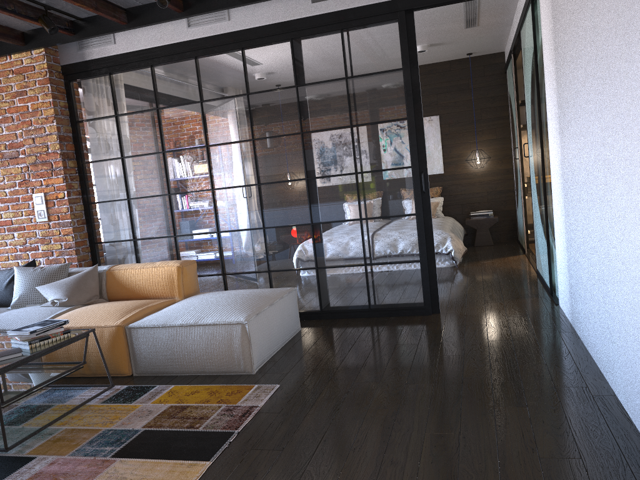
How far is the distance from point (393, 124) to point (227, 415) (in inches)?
101

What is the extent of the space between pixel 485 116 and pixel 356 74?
4.35 metres

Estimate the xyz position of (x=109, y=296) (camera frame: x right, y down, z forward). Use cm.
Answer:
(-172, 43, 454)

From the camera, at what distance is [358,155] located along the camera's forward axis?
444 centimetres

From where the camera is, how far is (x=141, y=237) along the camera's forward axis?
16.6 ft

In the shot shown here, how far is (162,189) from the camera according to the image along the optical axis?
494 cm

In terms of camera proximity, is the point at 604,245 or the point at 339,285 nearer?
the point at 604,245

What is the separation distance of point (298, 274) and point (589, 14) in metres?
2.90

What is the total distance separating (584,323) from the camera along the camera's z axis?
3288 mm

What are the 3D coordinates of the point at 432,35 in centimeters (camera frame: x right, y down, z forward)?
(132, -246, 654)

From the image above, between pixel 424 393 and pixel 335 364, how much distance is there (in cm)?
76

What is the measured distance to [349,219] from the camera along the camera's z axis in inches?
178

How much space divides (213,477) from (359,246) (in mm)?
2572

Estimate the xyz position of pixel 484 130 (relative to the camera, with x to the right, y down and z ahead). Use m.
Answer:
(2.42, -1.66, 8.14)

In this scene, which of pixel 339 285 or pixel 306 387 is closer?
pixel 306 387

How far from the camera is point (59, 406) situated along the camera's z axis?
128 inches

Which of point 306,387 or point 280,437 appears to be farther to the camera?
point 306,387

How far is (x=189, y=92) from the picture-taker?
15.6 ft

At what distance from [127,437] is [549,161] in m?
3.63

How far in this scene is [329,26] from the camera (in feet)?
14.3

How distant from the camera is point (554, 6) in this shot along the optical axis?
3479 mm

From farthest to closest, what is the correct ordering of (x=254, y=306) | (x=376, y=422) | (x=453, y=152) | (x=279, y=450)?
(x=453, y=152)
(x=254, y=306)
(x=376, y=422)
(x=279, y=450)

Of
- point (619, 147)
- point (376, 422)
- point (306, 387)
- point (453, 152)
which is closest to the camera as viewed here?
point (619, 147)
